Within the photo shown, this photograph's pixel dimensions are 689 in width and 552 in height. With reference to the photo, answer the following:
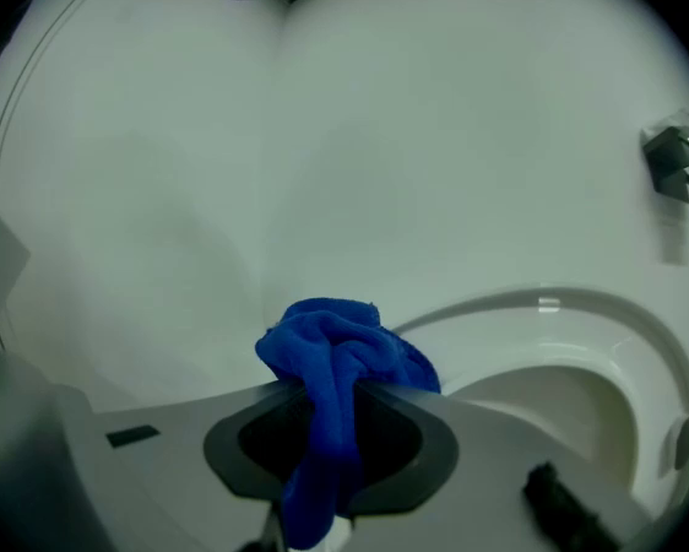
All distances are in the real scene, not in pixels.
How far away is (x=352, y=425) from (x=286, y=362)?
0.168ft

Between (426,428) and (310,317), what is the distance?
0.08 metres

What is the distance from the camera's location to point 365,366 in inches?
3.72

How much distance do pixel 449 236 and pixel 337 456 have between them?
0.34m

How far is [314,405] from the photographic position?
0.273ft

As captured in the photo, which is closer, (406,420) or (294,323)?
(406,420)

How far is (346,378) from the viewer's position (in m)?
0.09

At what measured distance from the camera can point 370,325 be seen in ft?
0.35

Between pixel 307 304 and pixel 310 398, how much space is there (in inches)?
2.18

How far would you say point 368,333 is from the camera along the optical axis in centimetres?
10.1

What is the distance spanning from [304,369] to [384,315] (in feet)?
0.98

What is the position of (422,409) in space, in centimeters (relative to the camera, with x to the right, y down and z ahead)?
(3.2, 5.2, 6.1)

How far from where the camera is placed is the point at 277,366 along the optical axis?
0.09 meters

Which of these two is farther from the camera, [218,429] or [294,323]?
[294,323]

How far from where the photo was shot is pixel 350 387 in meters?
0.09

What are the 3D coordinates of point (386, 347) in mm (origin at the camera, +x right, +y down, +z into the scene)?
(24, 40, 100)

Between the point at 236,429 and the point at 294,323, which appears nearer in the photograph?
the point at 236,429

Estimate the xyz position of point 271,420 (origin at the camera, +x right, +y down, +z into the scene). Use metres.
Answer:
(-0.028, 0.057, 0.058)

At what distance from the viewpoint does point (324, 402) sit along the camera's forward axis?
0.08 m

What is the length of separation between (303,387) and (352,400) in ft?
0.09

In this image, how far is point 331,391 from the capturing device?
3.29 inches
